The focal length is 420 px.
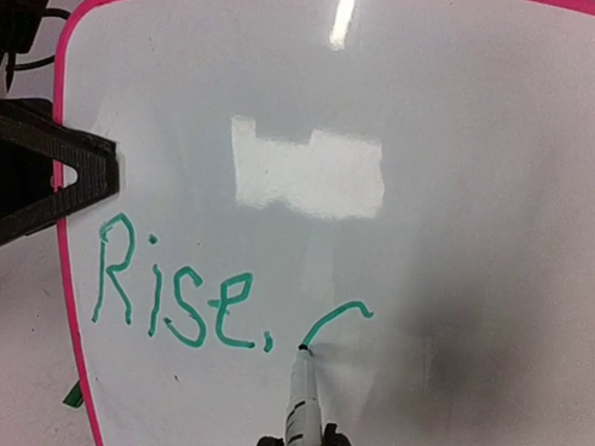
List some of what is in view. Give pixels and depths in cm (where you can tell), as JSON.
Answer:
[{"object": "short curved green stroke", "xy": [331, 317], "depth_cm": 13.6}, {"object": "grey marker", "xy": [300, 407]}]

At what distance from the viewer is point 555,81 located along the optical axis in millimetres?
102

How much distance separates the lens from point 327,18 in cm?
11.6

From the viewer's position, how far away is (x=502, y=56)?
105mm

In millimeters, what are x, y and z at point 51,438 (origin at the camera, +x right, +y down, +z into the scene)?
(-228, 194, 303)

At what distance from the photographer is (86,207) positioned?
0.149 metres

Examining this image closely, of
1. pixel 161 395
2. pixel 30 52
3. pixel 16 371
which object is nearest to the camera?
pixel 161 395

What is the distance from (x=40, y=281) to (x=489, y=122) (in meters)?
0.519

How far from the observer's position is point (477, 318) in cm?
12.3

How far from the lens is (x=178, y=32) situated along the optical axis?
129 mm

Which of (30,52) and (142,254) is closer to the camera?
(142,254)

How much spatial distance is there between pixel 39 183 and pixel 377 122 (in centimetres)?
15.4

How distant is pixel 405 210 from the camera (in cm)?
12.3

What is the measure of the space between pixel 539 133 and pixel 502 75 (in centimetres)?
2.0

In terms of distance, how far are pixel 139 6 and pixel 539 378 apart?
192mm

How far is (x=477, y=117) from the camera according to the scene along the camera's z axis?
11.1cm

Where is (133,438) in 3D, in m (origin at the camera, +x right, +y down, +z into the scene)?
(-0.082, 0.106, 0.177)

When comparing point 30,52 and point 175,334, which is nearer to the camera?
point 175,334
